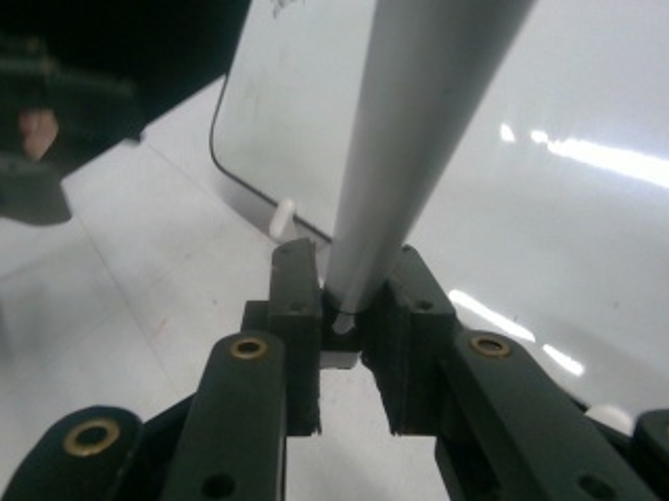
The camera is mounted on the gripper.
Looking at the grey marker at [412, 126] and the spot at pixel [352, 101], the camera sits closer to the grey marker at [412, 126].
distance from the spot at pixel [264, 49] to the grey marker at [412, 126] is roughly 26.6 centimeters
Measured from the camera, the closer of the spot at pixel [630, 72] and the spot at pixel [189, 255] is the spot at pixel [630, 72].
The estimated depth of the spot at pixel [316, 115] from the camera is 23.7 centimeters.
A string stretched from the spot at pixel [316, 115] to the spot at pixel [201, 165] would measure 17.6 centimeters.
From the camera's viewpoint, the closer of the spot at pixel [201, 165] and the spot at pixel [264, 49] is the spot at pixel [264, 49].
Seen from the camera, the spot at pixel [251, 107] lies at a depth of 28.4 centimeters.
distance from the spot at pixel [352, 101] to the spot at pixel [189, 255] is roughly 15.3 centimeters
